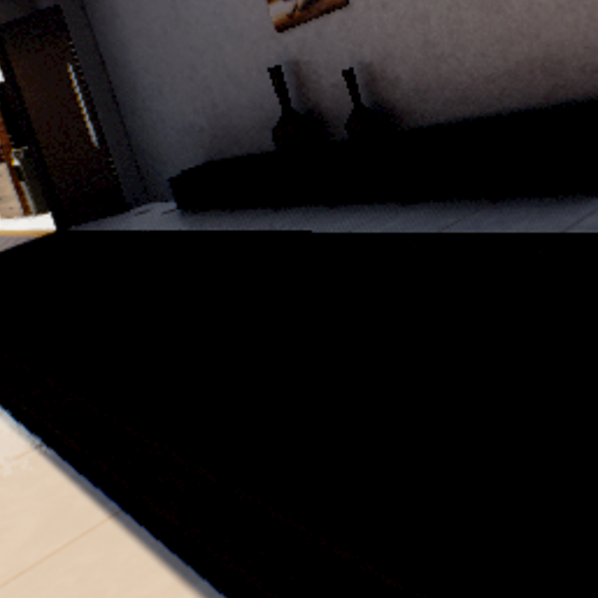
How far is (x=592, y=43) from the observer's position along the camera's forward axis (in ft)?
11.4

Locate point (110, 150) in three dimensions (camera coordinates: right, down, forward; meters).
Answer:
(-2.18, -1.82, 8.80)

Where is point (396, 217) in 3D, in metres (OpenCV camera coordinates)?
(0.57, -0.50, 4.23)

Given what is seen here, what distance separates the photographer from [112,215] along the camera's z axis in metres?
8.84

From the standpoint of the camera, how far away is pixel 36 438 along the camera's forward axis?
285 centimetres

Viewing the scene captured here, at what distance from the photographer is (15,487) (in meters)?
2.52

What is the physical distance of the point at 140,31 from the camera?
753 cm

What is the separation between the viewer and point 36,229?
33.6ft

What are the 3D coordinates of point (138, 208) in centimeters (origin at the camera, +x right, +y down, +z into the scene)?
(-184, -115, 887)

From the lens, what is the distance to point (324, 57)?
526 cm

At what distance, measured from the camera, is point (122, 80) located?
8.41 meters

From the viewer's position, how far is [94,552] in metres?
2.00
